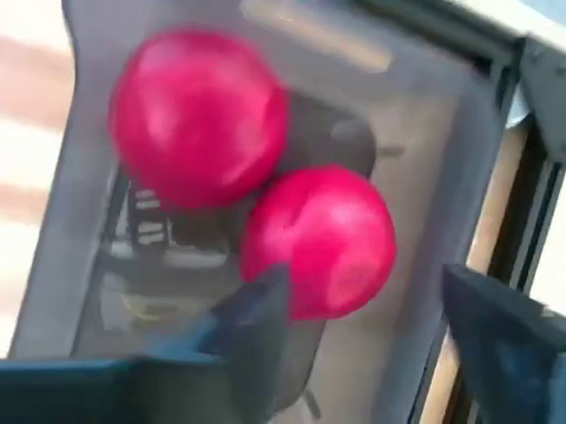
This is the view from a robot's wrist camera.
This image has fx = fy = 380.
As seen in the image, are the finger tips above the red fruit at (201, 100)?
No.
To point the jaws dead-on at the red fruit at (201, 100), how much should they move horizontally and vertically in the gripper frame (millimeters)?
The gripper should go 55 mm to the left and 46 mm up.
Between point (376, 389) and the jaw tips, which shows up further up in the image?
The jaw tips are further up in the image.
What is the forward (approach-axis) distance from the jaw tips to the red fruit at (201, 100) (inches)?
1.4 in from the fingertips.
